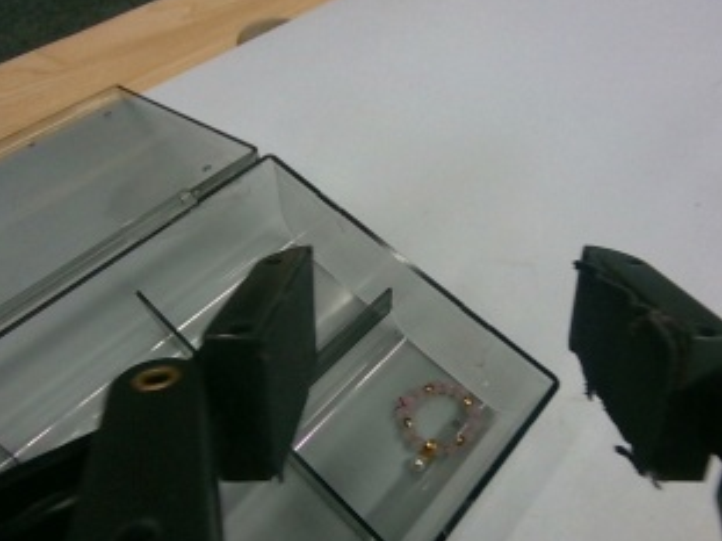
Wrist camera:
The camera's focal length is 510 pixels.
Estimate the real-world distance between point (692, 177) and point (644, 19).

13.8 cm

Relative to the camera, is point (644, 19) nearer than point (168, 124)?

No

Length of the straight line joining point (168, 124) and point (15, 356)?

12.4 cm

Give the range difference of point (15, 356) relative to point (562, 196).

-5.0 cm

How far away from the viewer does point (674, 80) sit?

28.1 cm

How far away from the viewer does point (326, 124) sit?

25.5 cm

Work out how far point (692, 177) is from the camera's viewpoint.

24.1 cm

